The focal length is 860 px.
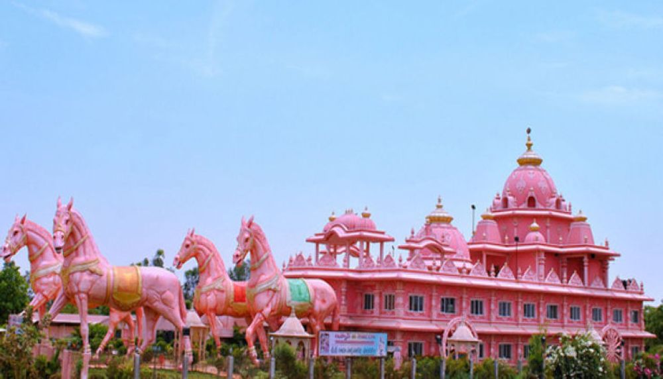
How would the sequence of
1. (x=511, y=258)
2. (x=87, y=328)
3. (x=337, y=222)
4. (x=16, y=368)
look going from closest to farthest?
1. (x=16, y=368)
2. (x=87, y=328)
3. (x=337, y=222)
4. (x=511, y=258)

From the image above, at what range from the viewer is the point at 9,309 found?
42.5m

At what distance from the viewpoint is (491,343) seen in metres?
37.7

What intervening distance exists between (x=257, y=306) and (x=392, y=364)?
6.59 metres

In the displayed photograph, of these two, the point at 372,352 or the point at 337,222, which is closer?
the point at 372,352

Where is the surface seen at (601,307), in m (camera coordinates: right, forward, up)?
(13.31, 42.56, -5.84)

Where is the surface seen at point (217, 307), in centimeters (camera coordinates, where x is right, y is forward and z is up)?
(-407, 3069, -419)

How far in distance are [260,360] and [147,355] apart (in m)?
4.85

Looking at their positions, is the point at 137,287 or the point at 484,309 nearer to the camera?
the point at 137,287

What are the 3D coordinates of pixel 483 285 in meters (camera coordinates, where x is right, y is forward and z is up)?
(6.59, 37.34, -4.18)

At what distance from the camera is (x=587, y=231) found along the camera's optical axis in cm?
4412

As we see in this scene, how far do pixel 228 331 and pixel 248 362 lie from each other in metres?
13.8

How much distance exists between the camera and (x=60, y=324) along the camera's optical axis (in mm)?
47031

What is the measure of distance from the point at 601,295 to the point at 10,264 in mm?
29999

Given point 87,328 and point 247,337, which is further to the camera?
point 247,337

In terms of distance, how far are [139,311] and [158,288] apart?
1779 millimetres

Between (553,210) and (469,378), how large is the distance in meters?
21.8

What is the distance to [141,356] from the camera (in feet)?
80.2

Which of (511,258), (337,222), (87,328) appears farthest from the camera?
(511,258)

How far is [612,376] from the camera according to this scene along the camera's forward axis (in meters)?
29.0

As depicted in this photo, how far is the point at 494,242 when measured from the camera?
44688 mm

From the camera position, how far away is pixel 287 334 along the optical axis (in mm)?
28234

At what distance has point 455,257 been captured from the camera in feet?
138
